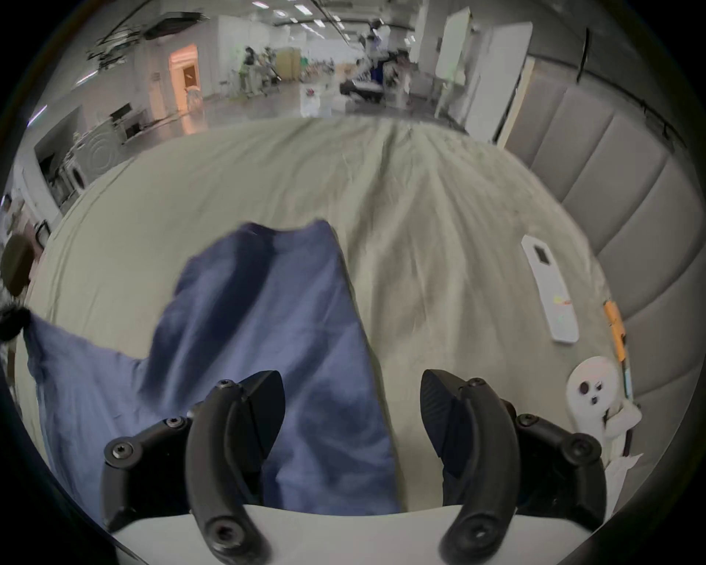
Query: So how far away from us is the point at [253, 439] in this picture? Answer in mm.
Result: About 63 millimeters
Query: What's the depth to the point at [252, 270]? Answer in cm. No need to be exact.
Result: About 16 centimeters
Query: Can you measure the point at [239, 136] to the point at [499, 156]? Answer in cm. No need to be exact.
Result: About 67 centimeters
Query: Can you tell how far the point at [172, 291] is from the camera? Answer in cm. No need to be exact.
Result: About 15 centimeters
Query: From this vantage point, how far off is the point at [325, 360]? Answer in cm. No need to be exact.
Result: About 13 centimeters
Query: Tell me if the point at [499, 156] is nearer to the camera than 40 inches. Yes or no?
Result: Yes
